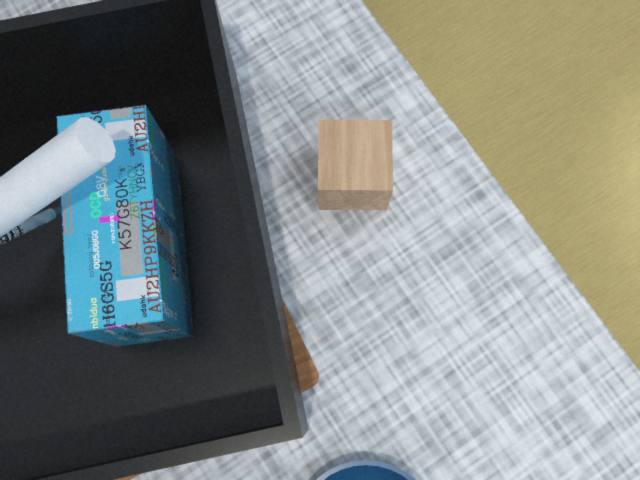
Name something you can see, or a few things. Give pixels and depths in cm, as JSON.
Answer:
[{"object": "block", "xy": [355, 164], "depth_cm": 46.0}]

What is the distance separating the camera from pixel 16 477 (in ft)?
1.51

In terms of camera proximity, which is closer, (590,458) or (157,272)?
(157,272)

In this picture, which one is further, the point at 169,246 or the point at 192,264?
the point at 192,264

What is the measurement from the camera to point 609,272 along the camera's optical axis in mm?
1196

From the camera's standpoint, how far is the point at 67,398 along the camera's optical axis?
18.61 inches

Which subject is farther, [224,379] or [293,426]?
[224,379]

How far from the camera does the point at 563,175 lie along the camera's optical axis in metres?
1.24

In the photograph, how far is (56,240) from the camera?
497mm

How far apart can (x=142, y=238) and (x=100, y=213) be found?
0.094 ft

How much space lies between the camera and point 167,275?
1.371 feet

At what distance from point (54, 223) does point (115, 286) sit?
13.3 cm

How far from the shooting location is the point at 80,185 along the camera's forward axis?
0.41 meters

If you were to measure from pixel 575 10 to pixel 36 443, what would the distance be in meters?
1.20

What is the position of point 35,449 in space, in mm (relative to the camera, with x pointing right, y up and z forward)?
(-186, -137, 466)

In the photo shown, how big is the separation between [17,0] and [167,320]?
11.98 inches

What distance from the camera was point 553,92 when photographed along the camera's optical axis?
4.166 ft

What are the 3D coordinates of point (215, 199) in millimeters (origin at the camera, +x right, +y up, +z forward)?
(-74, 29, 502)
